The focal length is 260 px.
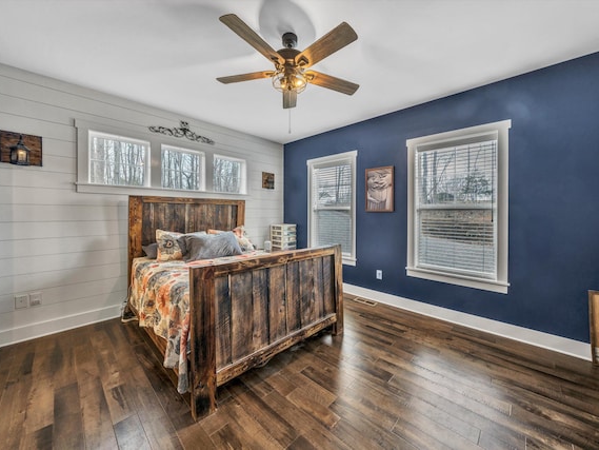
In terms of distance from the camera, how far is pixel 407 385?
1.82 metres

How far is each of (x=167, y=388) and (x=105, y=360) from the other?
0.78 metres

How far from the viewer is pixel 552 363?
6.57 ft

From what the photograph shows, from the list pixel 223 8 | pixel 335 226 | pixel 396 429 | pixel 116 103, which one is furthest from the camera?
pixel 335 226

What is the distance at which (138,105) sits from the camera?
10.7 ft

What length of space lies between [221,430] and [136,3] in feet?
8.97

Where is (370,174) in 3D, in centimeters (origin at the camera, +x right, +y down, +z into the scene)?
(101, -71, 355)

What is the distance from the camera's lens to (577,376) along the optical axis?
183cm

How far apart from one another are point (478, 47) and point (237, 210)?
136 inches

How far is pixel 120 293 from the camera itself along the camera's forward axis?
3.16 metres

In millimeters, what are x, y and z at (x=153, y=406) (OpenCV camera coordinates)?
(-937, 1171, 1714)

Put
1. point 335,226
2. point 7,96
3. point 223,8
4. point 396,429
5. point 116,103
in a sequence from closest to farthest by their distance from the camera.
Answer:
1. point 396,429
2. point 223,8
3. point 7,96
4. point 116,103
5. point 335,226

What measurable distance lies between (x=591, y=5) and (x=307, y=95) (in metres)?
2.28

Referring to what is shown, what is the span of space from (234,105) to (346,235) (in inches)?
94.2

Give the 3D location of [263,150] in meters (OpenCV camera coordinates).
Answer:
(-0.62, -1.35, 4.63)

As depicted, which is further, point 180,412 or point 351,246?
point 351,246

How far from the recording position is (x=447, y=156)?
2868 millimetres

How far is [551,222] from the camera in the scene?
87.1 inches

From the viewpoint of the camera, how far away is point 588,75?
2.02 metres

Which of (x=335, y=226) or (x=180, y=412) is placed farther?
(x=335, y=226)

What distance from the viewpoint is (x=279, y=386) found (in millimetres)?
1859

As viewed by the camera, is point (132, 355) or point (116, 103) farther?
point (116, 103)

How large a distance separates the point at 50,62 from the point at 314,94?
2.49 meters
